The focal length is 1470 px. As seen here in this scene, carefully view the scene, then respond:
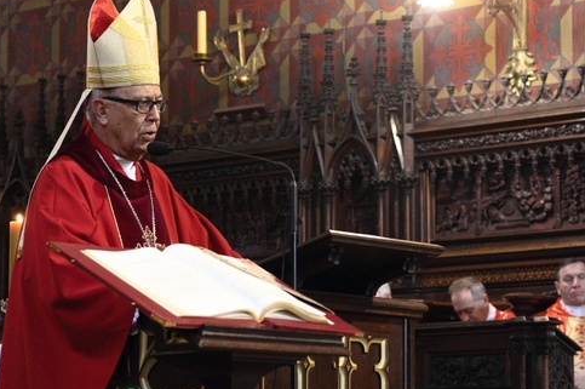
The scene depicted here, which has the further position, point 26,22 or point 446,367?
point 26,22

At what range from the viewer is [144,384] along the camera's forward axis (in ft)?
14.0

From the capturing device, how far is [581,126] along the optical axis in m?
10.6

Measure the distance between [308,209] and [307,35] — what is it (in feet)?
4.83

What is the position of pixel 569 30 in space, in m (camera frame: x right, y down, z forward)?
(2.06, -1.22, 10.95)

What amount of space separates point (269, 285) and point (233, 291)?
14cm

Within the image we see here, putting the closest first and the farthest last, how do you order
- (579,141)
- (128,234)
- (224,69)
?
(128,234), (579,141), (224,69)

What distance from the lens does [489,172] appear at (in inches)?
437

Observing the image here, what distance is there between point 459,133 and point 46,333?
7.20 metres

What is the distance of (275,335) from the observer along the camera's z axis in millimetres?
3965

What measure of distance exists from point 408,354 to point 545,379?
282 centimetres

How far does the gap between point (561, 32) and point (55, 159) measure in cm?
694

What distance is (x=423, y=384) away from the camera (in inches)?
333

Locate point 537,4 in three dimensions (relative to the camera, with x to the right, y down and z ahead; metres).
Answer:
(1.85, -1.44, 11.12)

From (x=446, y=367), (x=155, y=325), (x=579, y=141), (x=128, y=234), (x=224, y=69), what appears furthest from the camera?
(x=224, y=69)

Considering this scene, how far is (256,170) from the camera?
12.4 metres

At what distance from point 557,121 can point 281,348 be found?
7086 mm

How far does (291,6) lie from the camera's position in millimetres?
12529

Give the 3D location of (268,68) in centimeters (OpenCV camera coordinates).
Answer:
(-21, -108, 1257)

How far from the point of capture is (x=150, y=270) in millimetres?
4073

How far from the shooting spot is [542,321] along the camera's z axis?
7.88 metres

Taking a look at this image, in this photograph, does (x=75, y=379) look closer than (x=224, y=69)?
Yes

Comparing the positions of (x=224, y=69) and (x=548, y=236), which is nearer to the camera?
(x=548, y=236)
